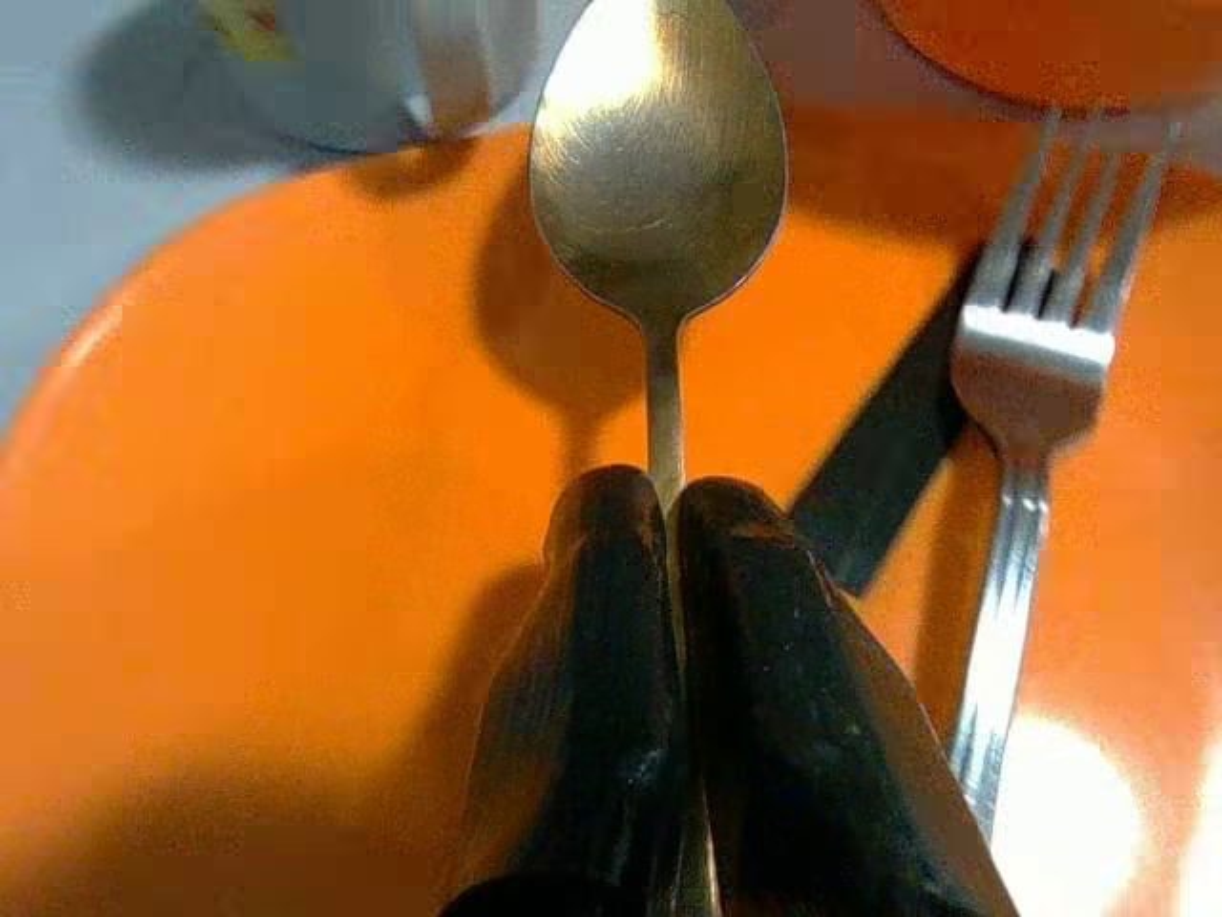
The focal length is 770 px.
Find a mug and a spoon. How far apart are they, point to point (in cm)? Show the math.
Mug: pixel (346, 75), depth ≈ 15.2 cm
Spoon: pixel (659, 176), depth ≈ 12.2 cm
Gap in the image plane ≈ 6.7 cm
Depth gap = 15.2 − 12.2 = 3.0 cm
Distance = √(gap in the image plane² + depth gap²) = √(6.7² + 3.0²) = 7.3 cm
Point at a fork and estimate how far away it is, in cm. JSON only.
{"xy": [1033, 352], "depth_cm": 12.4}
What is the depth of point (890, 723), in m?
0.059
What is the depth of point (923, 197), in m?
0.146
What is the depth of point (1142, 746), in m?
0.105
